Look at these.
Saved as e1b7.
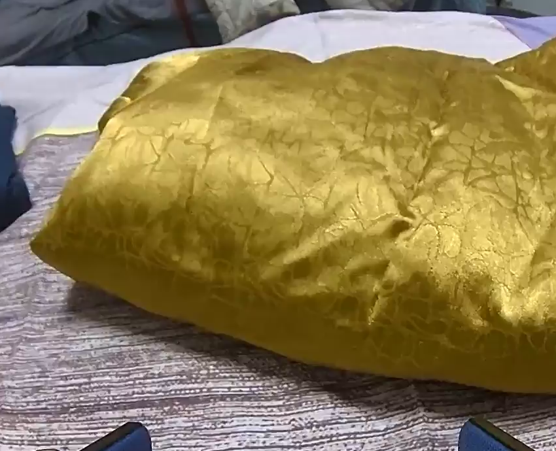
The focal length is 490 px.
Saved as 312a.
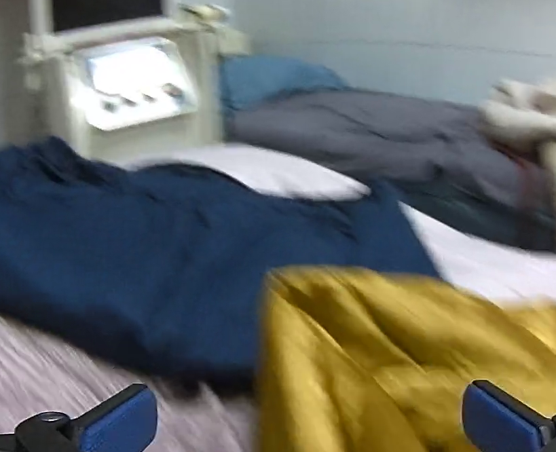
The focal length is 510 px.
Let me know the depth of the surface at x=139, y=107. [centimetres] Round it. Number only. 101
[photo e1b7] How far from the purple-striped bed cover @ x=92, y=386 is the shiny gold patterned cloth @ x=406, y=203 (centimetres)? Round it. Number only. 19
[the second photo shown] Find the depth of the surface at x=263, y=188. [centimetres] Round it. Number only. 66
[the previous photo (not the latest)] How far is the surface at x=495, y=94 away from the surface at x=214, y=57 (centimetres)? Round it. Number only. 18
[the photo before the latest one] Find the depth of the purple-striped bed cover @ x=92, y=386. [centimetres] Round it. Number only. 25
